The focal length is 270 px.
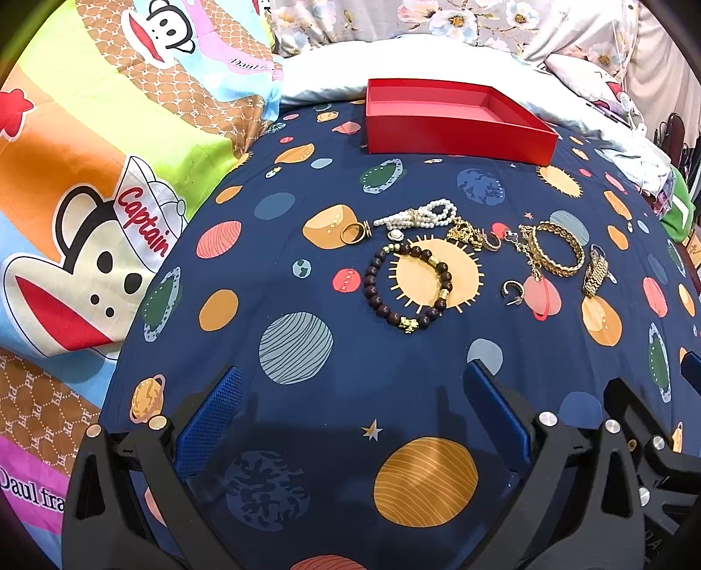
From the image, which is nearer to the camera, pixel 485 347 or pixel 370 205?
pixel 485 347

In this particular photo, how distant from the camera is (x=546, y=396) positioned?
4.76 inches

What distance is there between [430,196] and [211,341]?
0.21 m

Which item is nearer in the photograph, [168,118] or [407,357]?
[407,357]

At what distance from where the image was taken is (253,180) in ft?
0.92

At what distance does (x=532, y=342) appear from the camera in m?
0.14

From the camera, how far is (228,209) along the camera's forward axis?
0.25 meters

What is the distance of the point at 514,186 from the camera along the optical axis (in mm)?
233

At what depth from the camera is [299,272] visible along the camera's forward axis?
19.1cm

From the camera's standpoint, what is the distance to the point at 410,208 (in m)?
0.22

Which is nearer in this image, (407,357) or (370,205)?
(407,357)

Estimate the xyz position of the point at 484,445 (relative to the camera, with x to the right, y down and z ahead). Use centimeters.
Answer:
(7.2, 8.6, 11.3)

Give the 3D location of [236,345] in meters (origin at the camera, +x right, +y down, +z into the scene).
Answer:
(-0.074, 0.039, 0.161)

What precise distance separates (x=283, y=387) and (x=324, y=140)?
1.018 ft

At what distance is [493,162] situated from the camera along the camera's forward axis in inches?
10.15

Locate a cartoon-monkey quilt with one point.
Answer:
[88,220]

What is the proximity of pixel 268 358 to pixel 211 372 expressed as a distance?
0.04 m

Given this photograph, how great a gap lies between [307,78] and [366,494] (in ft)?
2.14
